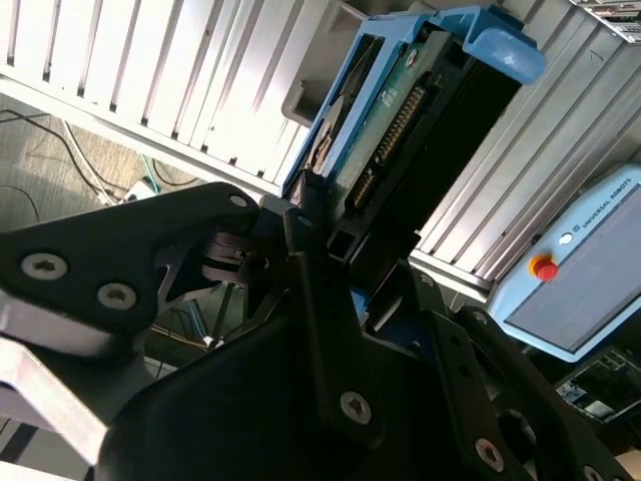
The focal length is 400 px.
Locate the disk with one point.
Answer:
(401, 130)

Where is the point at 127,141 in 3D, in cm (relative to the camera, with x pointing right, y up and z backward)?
(-24.8, 12.6, -51.2)

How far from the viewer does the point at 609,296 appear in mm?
601

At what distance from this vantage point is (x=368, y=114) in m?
0.153

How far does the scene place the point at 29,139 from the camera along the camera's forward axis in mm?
1355

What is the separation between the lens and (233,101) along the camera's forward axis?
0.492 meters

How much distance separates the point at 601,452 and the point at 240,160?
49.6cm

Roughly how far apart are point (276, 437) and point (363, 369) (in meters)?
0.020

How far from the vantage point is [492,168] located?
538mm

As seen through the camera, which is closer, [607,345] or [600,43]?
[600,43]

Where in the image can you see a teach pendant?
(577, 266)

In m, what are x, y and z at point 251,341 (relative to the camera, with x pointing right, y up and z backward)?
(-0.013, -0.020, -0.076)

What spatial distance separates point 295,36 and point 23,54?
1.053 feet

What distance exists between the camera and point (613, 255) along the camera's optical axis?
565 mm

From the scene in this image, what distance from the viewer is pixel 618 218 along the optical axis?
536 mm

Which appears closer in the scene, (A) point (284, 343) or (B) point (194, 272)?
(A) point (284, 343)

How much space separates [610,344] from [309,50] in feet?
6.303

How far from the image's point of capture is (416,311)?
109mm

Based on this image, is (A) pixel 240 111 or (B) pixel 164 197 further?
(A) pixel 240 111
